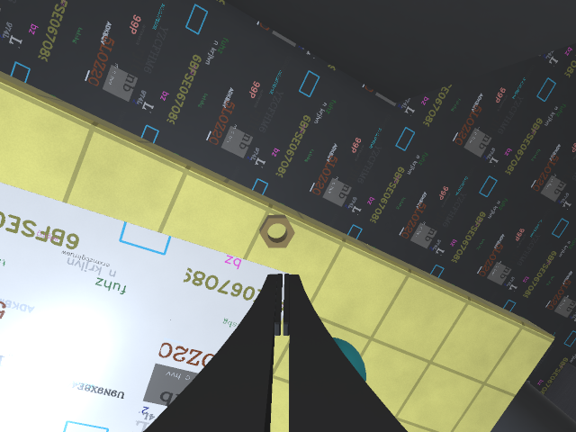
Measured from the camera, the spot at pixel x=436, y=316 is 22.3 centimeters away.
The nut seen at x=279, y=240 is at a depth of 18.9 centimeters.
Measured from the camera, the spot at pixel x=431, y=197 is 88.5 centimeters away.
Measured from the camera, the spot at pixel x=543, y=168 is 90.7 centimeters away.
